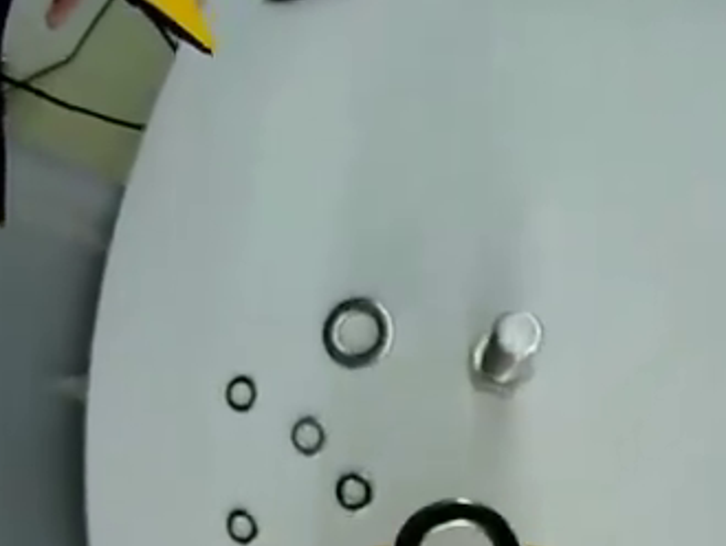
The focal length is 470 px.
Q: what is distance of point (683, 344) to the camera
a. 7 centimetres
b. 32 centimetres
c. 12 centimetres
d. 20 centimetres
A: d. 20 centimetres
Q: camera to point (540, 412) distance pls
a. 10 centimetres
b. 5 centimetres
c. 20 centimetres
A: c. 20 centimetres
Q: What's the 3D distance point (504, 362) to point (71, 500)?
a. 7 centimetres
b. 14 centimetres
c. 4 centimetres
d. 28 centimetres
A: d. 28 centimetres
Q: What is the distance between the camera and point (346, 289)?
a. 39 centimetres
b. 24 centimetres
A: b. 24 centimetres
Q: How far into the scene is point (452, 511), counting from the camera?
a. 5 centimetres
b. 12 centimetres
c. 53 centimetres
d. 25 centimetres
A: b. 12 centimetres
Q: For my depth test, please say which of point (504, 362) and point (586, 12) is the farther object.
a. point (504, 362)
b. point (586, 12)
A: b. point (586, 12)
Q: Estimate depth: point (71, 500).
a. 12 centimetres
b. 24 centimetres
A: b. 24 centimetres
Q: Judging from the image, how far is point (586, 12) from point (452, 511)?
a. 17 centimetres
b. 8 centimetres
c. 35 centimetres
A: c. 35 centimetres
